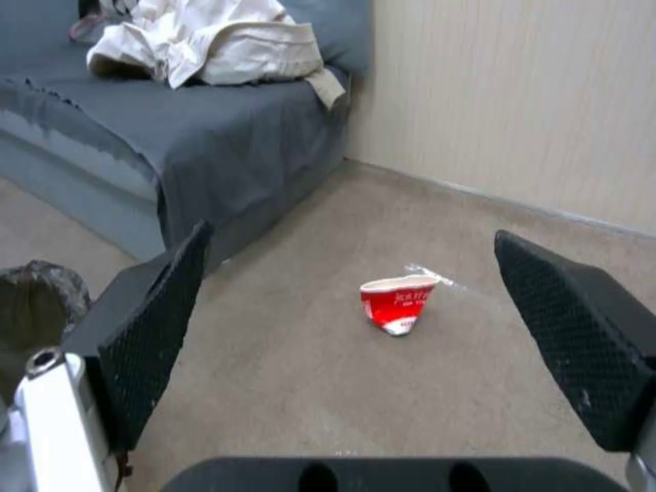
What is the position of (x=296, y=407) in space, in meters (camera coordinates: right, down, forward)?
(-0.054, 0.198, 0.557)

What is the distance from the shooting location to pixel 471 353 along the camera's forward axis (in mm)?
636

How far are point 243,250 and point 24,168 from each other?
2.685 feet

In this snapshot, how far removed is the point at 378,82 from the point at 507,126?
420mm

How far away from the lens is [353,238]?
0.926 meters

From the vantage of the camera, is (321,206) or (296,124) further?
(321,206)

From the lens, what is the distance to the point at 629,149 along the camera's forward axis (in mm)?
874

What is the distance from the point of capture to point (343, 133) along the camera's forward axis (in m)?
1.182

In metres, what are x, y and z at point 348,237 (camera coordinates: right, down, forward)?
(0.053, -0.023, 0.931)

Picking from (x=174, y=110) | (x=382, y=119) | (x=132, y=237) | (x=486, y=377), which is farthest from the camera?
(x=382, y=119)

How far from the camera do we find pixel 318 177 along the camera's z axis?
111.6 centimetres

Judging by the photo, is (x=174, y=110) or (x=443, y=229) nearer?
(x=174, y=110)

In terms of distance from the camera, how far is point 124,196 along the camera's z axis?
0.748m

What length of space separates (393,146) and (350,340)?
696mm

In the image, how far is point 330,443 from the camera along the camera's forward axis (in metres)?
0.510

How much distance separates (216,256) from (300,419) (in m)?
0.402

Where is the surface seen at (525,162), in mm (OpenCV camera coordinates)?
(590, -196, 1003)

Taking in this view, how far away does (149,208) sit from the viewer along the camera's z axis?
69.6 cm

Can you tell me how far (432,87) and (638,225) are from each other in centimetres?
63.9

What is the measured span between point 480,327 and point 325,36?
0.757 metres

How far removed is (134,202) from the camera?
728mm

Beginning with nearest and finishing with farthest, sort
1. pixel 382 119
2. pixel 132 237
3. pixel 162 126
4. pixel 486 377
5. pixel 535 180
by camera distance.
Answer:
pixel 486 377 → pixel 162 126 → pixel 132 237 → pixel 535 180 → pixel 382 119

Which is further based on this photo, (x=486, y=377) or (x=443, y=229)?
(x=443, y=229)
